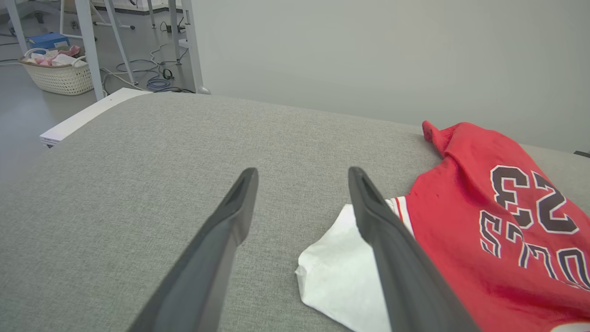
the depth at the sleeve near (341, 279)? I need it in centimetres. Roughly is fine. About 19 centimetres.
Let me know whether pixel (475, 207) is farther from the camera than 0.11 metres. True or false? True.
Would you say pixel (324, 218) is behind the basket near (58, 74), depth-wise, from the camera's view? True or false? False.
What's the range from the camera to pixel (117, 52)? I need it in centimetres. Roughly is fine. About 152 centimetres.
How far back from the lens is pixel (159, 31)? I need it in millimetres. About 1975 millimetres.
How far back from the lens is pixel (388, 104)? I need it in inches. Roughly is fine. About 25 inches.
